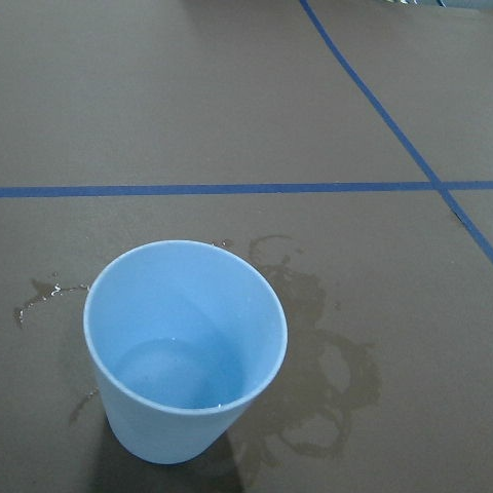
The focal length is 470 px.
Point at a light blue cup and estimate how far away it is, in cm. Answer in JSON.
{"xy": [186, 331], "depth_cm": 24.0}
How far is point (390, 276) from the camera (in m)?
0.322
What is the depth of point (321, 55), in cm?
53.6
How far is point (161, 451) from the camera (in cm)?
19.5
